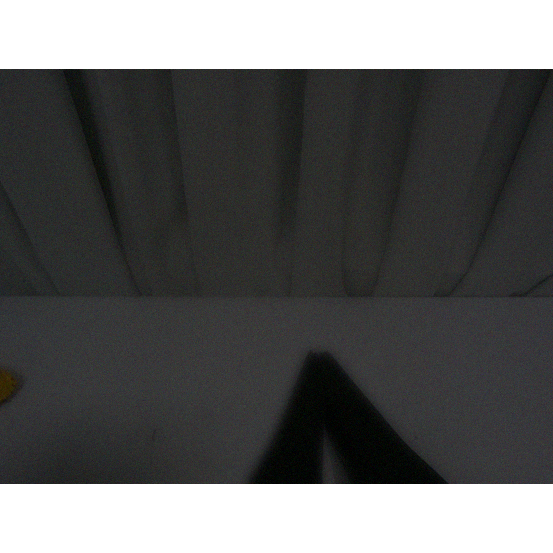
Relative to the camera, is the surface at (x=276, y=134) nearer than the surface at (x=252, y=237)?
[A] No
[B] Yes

B

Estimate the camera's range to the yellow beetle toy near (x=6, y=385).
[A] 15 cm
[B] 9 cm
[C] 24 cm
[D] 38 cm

D

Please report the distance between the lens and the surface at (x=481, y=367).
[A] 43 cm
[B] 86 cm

A

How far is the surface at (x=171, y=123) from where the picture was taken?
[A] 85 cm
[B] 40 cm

B

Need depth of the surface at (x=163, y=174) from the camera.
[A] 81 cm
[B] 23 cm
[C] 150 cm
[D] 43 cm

D

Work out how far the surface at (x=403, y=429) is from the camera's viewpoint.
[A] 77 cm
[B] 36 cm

B

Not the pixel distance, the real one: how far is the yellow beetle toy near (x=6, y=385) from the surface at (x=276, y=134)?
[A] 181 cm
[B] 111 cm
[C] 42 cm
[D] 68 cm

C

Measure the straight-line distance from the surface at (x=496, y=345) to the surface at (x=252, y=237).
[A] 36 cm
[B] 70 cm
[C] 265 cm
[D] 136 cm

A

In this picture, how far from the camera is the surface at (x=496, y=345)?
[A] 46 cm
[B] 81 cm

A

